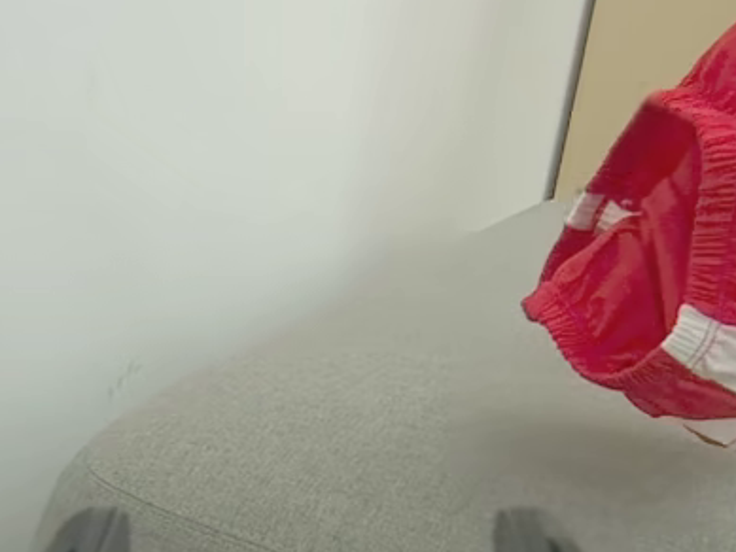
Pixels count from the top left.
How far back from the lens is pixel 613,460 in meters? About 0.516 m.
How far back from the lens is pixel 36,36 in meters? About 0.756 m.
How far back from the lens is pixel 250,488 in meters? About 0.487 m.
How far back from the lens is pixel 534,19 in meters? About 1.777 m.
